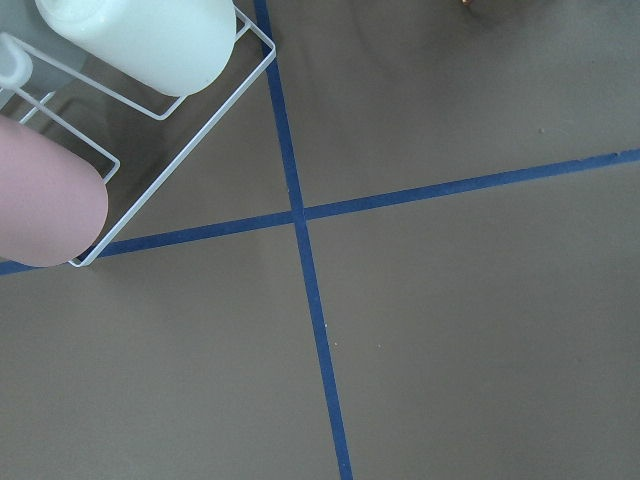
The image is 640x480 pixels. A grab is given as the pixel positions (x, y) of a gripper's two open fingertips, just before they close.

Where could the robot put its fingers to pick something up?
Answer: [[239, 69], [263, 92]]

